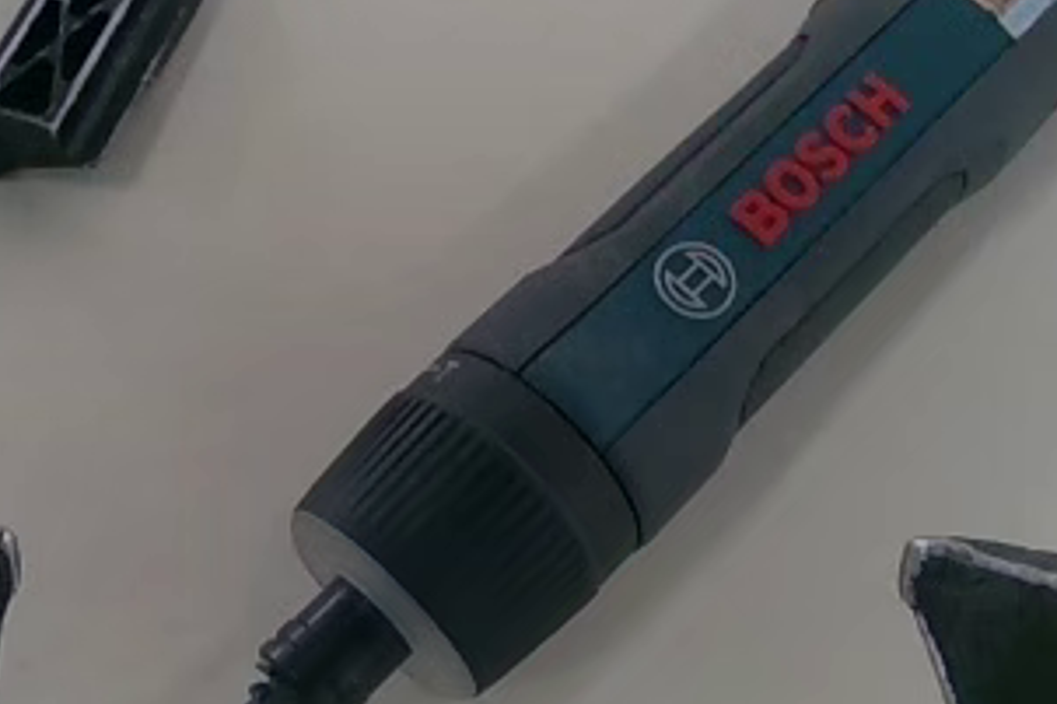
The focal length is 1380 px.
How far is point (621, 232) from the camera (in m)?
0.19
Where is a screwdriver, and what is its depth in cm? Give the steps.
Pixel: (768, 253)
Endpoints: (445, 351), (638, 544)
Span in pixels = sqrt((638 - 445)**2 + (544 - 351)**2) = 273 px
True span ~ 3.6 cm
Distance from the camera = focal length * true span / span in pixels = 1380 * 3.6 / 273 = 18.2 cm
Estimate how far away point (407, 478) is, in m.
0.17
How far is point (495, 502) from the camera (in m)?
0.17
